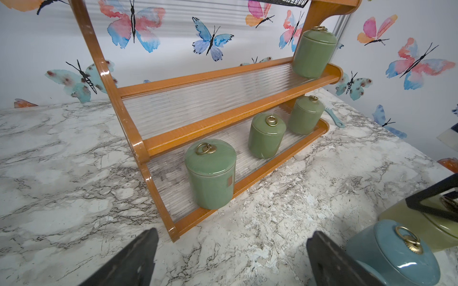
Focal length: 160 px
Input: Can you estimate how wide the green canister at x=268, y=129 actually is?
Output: 6.8 centimeters
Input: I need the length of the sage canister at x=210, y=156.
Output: 10.8 centimeters
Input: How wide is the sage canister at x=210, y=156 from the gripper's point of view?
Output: 6.8 centimeters
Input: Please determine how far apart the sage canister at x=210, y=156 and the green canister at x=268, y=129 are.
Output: 14.5 centimeters
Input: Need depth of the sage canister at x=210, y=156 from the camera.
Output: 23.7 centimeters
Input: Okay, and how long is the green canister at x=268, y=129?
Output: 9.6 centimeters
